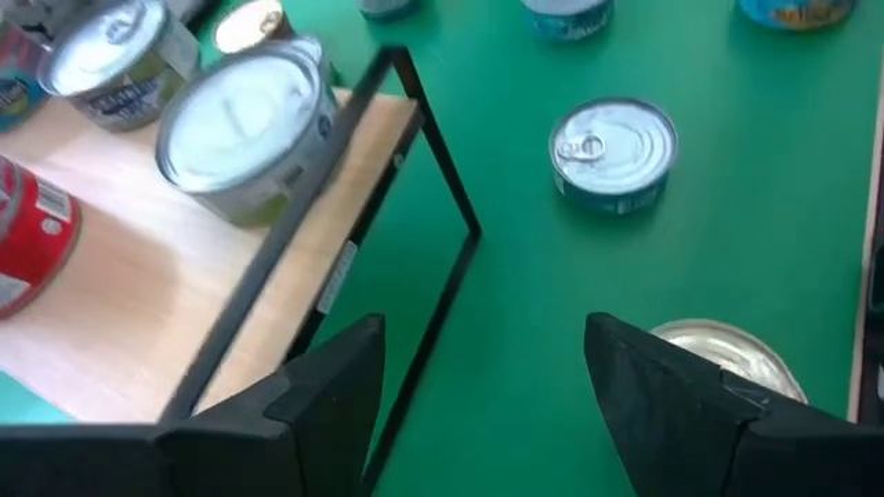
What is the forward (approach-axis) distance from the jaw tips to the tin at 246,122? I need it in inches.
It's 4.4 in.
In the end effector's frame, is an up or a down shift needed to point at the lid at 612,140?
Shift up.
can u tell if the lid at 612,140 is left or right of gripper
Pretty sure it's right.
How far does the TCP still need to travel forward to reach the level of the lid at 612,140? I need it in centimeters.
22.8 cm.
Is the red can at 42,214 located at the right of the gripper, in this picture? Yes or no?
No
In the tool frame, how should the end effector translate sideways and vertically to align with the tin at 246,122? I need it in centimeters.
Move the gripper 10.0 cm to the left and 4.2 cm up.
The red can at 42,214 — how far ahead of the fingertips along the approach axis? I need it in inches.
Something like 4.7 in.
